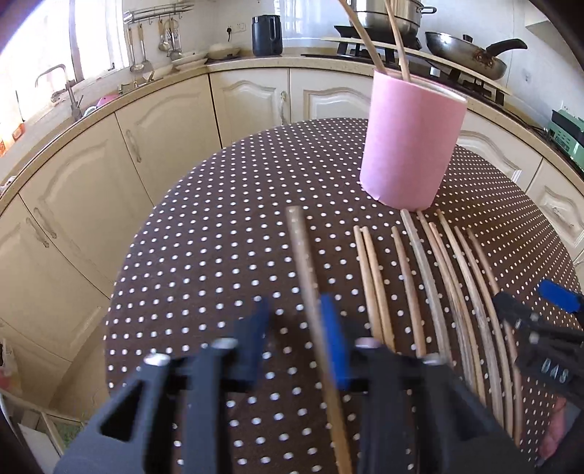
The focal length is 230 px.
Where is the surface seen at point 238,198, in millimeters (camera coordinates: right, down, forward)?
(-51, -41, 196)

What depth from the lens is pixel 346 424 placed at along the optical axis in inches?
3.39

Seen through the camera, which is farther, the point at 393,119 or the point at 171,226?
the point at 171,226

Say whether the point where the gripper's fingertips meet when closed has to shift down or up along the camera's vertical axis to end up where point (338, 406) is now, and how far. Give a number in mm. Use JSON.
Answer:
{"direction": "down", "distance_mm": 50}

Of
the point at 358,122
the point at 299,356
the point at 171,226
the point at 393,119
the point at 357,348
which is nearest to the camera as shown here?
the point at 357,348

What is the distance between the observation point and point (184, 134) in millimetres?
777

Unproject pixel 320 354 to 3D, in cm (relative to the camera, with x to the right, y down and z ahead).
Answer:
(1.4, 6.1, 11.2)

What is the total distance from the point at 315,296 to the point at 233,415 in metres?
0.086

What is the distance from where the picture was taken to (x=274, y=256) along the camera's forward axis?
155 millimetres

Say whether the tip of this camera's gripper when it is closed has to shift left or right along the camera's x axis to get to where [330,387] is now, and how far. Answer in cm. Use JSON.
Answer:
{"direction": "right", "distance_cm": 1.9}

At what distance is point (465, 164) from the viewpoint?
0.257 meters

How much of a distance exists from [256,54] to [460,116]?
1.094 m

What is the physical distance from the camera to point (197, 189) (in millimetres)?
208

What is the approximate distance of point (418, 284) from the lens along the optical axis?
0.138 metres

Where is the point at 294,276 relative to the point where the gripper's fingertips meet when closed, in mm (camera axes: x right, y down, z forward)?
(0, -14, 14)

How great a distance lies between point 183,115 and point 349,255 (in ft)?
3.011

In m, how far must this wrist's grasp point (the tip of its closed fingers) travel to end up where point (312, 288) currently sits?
0.016

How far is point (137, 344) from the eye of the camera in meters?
0.109

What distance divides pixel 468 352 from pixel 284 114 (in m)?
0.823

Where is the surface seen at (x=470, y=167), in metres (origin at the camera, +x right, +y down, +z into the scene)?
(0.270, -0.117, 0.252)

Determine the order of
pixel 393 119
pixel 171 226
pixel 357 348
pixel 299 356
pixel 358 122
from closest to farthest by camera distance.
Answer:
pixel 357 348
pixel 299 356
pixel 393 119
pixel 171 226
pixel 358 122

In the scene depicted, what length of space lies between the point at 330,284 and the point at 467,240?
14.0 cm

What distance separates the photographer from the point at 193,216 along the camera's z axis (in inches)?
7.19

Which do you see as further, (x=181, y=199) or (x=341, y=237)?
(x=181, y=199)

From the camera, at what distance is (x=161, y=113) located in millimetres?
631

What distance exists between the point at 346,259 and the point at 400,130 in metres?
0.104

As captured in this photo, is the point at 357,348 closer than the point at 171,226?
Yes
